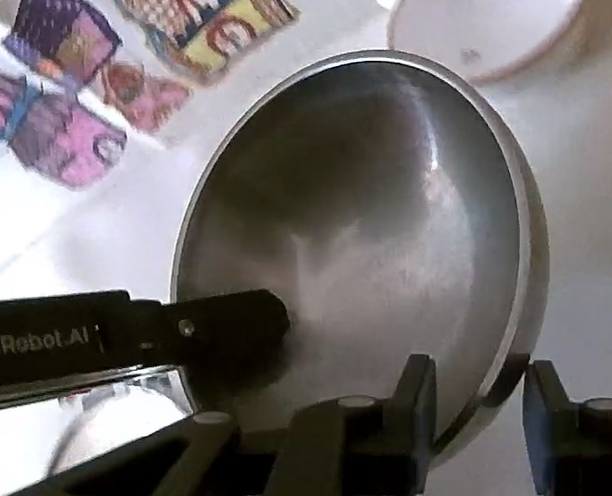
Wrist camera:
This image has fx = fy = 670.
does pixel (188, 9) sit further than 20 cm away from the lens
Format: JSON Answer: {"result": true}
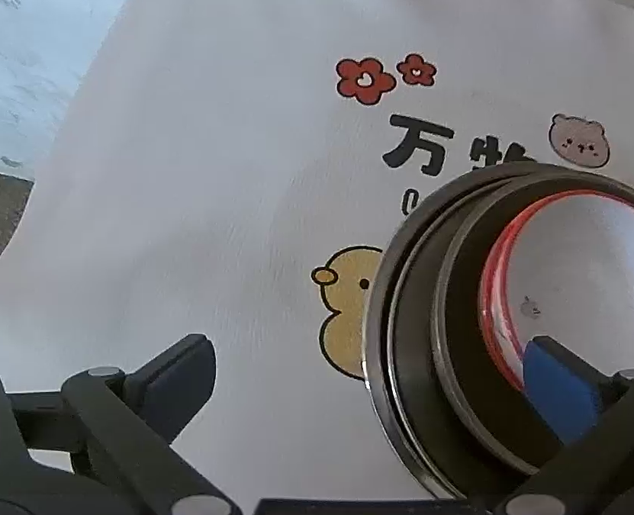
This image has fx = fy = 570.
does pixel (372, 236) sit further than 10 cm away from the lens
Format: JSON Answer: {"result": true}
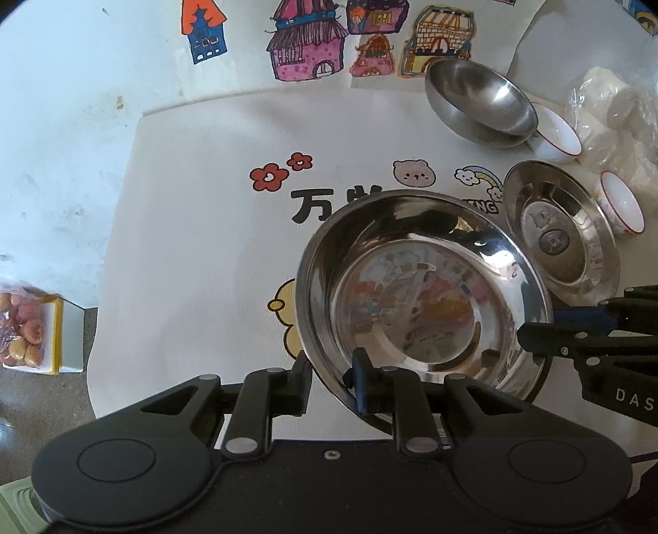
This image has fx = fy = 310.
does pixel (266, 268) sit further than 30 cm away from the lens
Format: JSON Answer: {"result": false}
